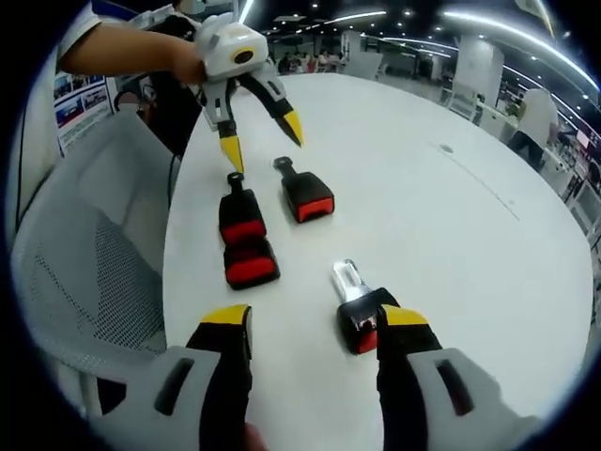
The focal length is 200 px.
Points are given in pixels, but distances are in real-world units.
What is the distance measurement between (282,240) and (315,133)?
291 mm

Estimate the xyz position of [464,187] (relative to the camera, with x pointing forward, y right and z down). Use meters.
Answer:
(0.311, 0.326, -0.077)

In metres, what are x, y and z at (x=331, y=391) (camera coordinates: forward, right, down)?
(0.120, 0.021, 0.136)

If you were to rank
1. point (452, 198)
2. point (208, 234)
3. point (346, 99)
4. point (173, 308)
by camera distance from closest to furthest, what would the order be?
point (173, 308)
point (208, 234)
point (452, 198)
point (346, 99)

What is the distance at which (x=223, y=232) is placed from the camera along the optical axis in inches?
7.78

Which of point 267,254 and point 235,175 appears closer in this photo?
point 267,254

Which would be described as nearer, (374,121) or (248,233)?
(248,233)

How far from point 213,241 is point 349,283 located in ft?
0.55

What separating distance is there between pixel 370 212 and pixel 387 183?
8.1cm

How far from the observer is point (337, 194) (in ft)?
0.94

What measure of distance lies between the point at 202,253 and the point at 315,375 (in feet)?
0.60

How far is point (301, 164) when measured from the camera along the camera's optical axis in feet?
1.11

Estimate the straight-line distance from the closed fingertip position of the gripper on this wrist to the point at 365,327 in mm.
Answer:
45

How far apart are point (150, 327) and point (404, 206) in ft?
1.21

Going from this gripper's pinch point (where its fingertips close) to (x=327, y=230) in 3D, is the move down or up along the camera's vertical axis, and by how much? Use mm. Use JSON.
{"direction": "up", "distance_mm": 55}

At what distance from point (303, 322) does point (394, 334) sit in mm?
108

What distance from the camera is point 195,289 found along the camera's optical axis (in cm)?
18.3

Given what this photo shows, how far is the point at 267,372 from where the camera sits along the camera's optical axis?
0.13 meters

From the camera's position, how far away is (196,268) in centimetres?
20.2

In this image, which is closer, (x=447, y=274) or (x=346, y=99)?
(x=447, y=274)

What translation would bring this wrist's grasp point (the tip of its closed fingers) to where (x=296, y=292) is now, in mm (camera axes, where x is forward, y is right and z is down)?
(60, -14, 4)

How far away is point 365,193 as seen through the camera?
28.8cm

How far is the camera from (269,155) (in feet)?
1.20

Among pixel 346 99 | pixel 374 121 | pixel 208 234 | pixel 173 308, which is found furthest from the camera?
pixel 346 99

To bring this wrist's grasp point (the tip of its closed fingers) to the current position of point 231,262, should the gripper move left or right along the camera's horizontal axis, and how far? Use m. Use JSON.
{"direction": "left", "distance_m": 0.072}

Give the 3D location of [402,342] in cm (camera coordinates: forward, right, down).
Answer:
(6.7, 4.1, 5.0)

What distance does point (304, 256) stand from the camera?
216 mm
